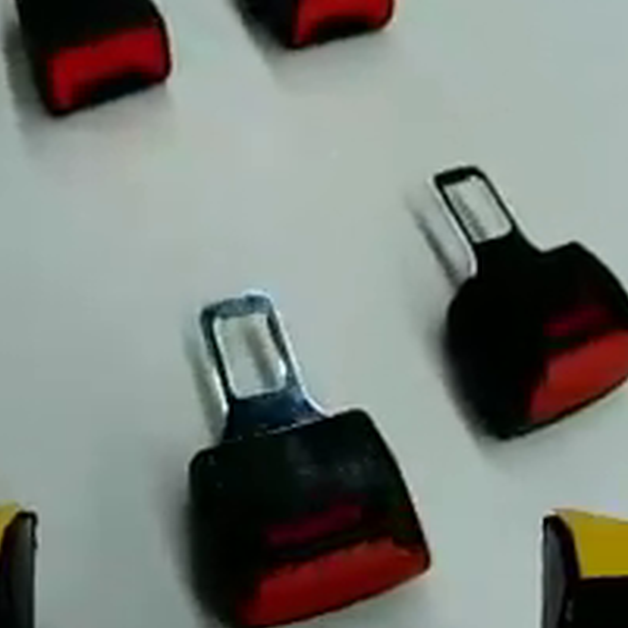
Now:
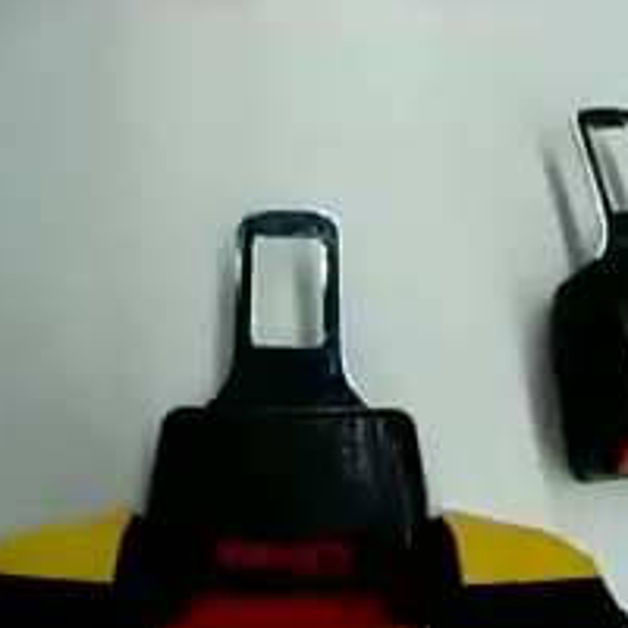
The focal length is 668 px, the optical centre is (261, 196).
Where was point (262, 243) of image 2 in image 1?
[220, 324]
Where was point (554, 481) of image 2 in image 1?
[483, 445]
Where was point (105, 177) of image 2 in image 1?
[80, 297]
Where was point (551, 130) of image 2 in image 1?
[414, 194]
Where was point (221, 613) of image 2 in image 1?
[274, 584]
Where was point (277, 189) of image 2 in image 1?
[220, 285]
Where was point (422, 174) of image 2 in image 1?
[324, 248]
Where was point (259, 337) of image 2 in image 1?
[238, 391]
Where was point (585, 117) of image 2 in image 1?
[439, 179]
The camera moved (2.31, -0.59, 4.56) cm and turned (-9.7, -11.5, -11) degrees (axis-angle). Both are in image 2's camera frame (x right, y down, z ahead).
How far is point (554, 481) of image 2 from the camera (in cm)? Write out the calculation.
Match in image 1: (483, 445)
Lens distortion: too large to triangulate
Estimated depth ≈ 13.2 cm
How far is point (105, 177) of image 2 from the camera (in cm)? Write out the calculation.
Match in image 1: (80, 297)
Lens distortion: too large to triangulate
Estimated depth ≈ 16.8 cm
